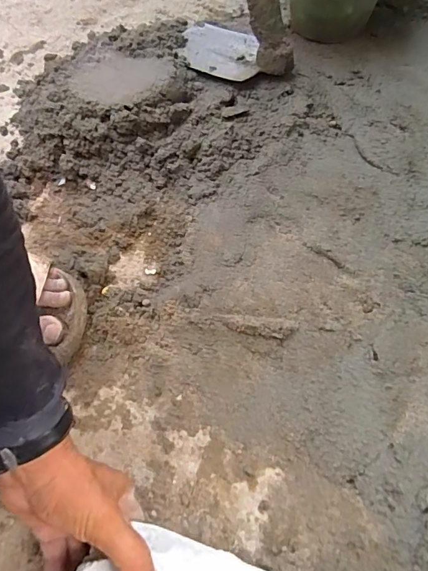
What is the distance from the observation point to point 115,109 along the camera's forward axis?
2.085 feet

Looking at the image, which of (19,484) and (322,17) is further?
(322,17)

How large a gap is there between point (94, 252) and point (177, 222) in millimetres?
124

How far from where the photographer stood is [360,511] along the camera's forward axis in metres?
0.451

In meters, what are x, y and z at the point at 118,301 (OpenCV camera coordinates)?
(-0.123, 0.012, 0.575)

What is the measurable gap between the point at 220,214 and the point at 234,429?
0.287 metres

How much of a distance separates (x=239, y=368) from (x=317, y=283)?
15.0 cm

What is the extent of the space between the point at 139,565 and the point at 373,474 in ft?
0.756

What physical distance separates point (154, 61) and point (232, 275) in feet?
1.416

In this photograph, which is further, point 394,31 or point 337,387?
point 394,31

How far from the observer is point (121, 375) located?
539 millimetres

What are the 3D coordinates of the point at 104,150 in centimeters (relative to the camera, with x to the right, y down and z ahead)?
(-17.4, -22.2, 65.6)

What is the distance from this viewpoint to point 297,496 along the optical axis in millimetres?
465

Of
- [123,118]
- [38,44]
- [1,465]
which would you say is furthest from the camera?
[38,44]

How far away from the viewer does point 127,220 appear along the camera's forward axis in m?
0.628

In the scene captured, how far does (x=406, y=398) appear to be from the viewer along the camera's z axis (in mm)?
500

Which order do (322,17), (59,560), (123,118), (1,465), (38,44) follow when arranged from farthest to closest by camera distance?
1. (38,44)
2. (322,17)
3. (123,118)
4. (59,560)
5. (1,465)

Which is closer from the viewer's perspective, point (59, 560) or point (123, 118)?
point (59, 560)

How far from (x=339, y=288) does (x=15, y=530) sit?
1.423 ft

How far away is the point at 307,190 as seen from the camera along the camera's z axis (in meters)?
0.635

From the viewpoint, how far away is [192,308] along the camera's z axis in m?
0.561

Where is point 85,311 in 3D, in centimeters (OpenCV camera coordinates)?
(-15.8, 2.3, 55.1)

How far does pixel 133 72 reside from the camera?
0.709 m
